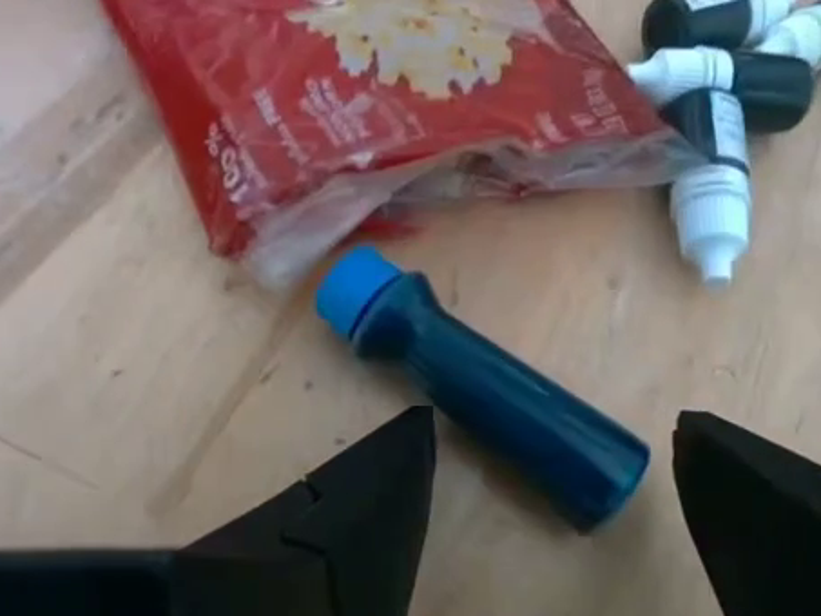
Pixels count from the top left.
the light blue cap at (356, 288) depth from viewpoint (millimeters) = 102
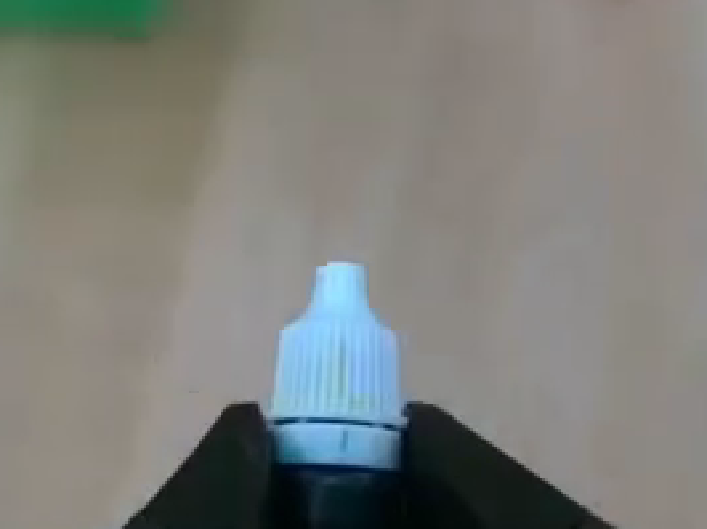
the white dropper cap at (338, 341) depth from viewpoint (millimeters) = 99
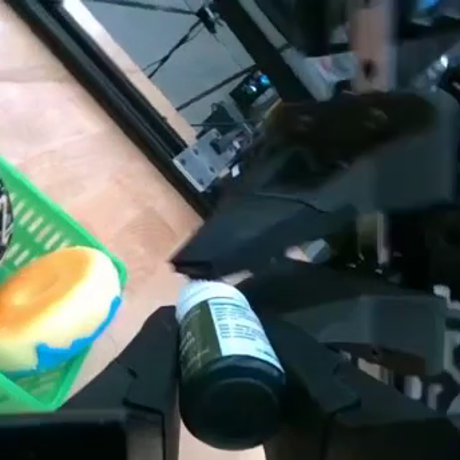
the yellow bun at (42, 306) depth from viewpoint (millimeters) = 200
